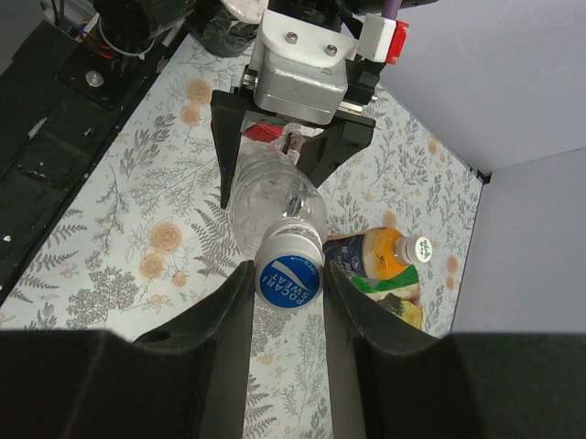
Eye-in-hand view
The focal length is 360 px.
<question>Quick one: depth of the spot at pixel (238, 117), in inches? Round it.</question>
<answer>about 9 in</answer>
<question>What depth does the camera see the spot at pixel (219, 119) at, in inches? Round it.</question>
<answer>about 9 in</answer>
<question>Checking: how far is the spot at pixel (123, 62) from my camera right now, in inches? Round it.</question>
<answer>about 18 in</answer>
